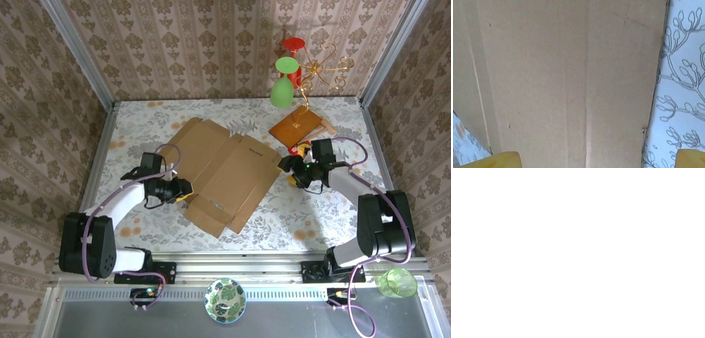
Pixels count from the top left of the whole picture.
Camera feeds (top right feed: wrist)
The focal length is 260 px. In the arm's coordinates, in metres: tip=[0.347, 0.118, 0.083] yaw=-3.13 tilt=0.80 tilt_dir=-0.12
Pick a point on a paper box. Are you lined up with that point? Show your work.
Paper box: at (568, 38)
Spot straight below the gripper: (690, 97)
Offset right in the picture ≈ -0.096 m
Offset up in the picture ≈ 0.019 m
Picture right, in the arm's axes = (cos(yaw), sin(yaw)) = (cos(-3.13), sin(-3.13)) = (-1.000, -0.012)
Picture up, in the arm's axes = (-sin(yaw), cos(yaw)) = (0.012, -1.000)
Move = offset right × picture right + offset up × picture up = -0.096 × (-1.000, -0.012) + 0.019 × (0.012, -1.000) = (0.096, -0.018) m
Target = tip + move = (0.347, 0.118) + (0.096, -0.018) = (0.443, 0.100) m
Distance to move = √(0.096² + (-0.018)²) = 0.098 m
Lined up (within 0.02 m)? 0.098 ≥ 0.02, so no
